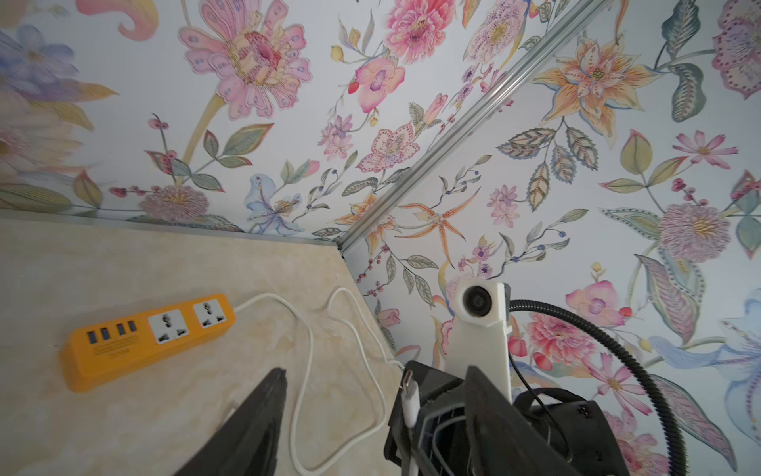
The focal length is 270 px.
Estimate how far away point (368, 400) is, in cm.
51.6
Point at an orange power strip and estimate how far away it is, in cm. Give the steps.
Location: (152, 338)
Edges: (136, 314), (156, 362)
Apparent size = sqrt((156 - 136)**2 + (362 - 314)**2) = 52 px
Physical size ~ 5.5 cm
Distance from the camera = focal length * physical size / apparent size = 270 * 5.5 / 52 = 28.6 cm
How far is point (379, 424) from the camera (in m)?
0.492
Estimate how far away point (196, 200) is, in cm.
44.4
